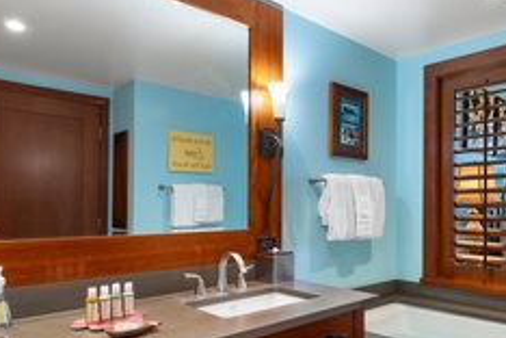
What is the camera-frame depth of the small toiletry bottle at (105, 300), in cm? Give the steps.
Edge pixels: (104, 284), (105, 322)
Physical size parallel to the image plane ≈ 12.6 cm
Size in the image = √((105 − 104)² + (322 − 284)²) = 38 px
Focal length ≈ 420 px
Depth = focal length × physical size ÷ size in the image = 420 × 12.6 ÷ 38 = 139.3 cm
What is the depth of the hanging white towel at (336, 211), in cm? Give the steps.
Edge pixels: (336, 173), (336, 241)
Physical size parallel to the image plane ≈ 38.0 cm
Size in the image = 241 − 173 = 68 px
Depth = focal length × physical size ÷ size in the image = 420 × 38.0 ÷ 68 = 234.7 cm
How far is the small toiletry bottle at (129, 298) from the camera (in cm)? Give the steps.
Edge pixels: (127, 281), (129, 316)
Physical size parallel to the image plane ≈ 12.2 cm
Size in the image = √((129 − 127)² + (316 − 281)²) = 35 px
Depth = focal length × physical size ÷ size in the image = 420 × 12.2 ÷ 35 = 146.4 cm
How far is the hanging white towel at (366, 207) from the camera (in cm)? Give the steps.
Edge pixels: (366, 175), (371, 239)
Physical size parallel to the image plane ≈ 38.4 cm
Size in the image = √((371 − 366)² + (239 − 175)²) = 64 px
Depth = focal length × physical size ÷ size in the image = 420 × 38.4 ÷ 64 = 252.0 cm
